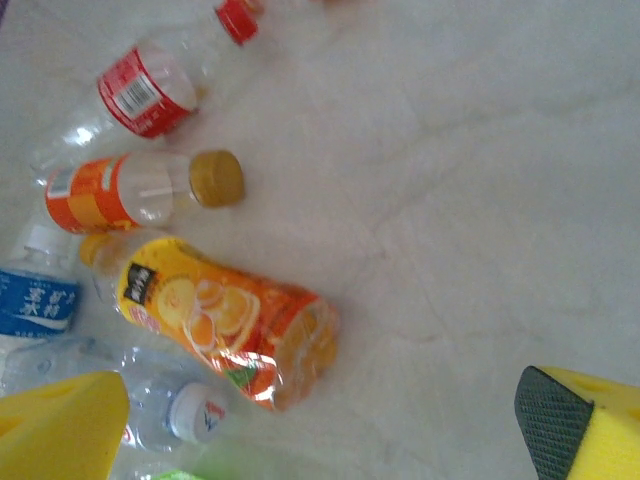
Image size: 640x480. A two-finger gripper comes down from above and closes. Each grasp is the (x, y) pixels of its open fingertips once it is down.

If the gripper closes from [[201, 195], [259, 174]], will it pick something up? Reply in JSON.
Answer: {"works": true}

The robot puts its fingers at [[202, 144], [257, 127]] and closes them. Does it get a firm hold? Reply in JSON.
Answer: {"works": false, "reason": "misses"}

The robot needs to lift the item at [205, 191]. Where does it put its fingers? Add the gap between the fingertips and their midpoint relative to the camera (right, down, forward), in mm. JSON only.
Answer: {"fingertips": [[223, 227], [235, 145]], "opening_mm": 62, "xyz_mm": [-61, -40, 282]}

